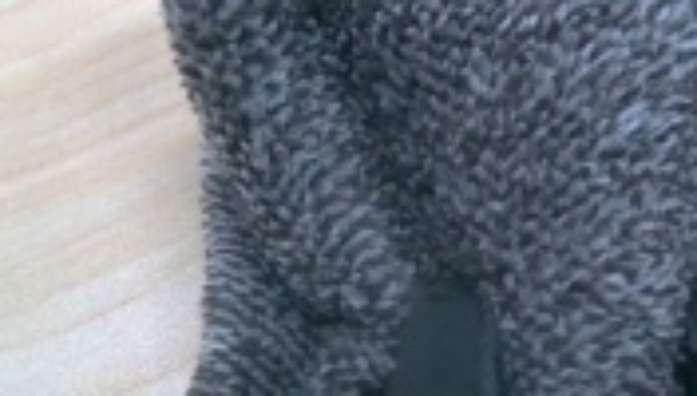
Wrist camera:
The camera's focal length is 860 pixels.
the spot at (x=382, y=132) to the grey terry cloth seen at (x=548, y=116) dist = 0.7 inches
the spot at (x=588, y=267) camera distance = 3.3 inches
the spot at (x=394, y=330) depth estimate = 3.7 inches
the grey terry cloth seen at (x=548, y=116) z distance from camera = 3.5 inches
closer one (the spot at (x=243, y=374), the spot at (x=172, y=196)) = The spot at (x=243, y=374)
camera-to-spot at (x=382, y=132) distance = 3.8 inches
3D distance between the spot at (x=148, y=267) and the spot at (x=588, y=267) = 2.7 inches
